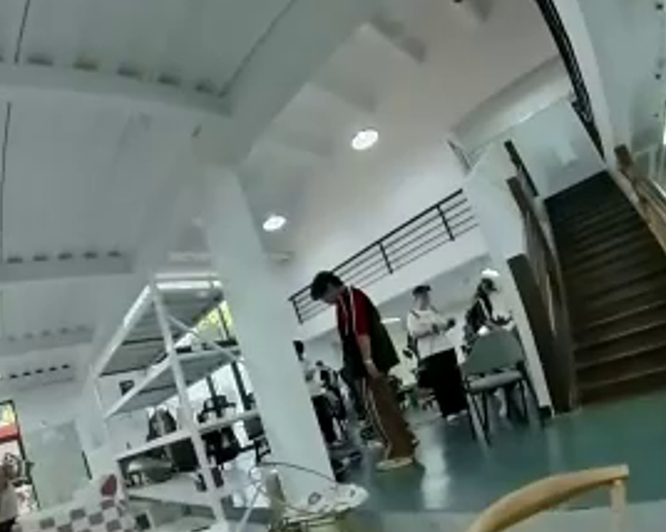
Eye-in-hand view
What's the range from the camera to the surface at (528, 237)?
144.5 in.
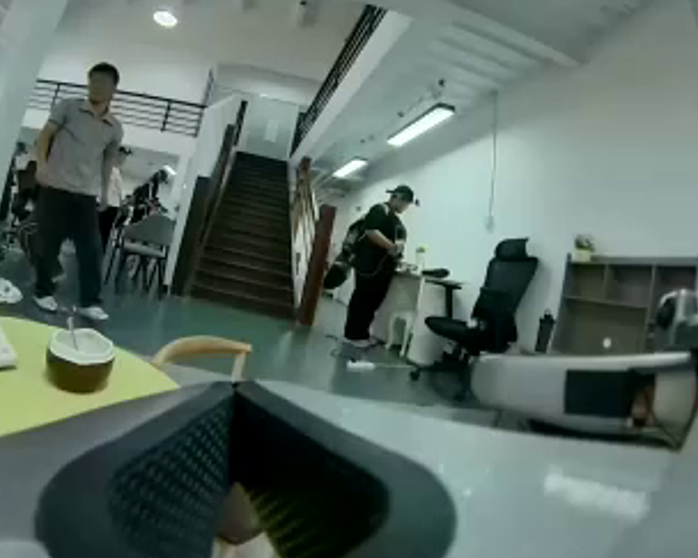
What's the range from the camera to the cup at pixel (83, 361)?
14.7 in.
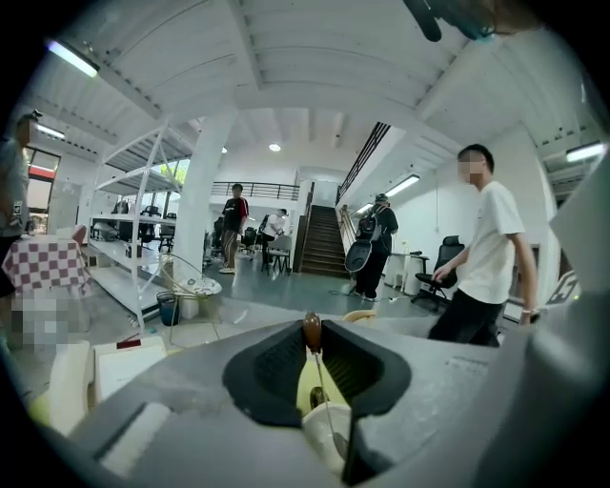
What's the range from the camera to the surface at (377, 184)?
121.0 in.
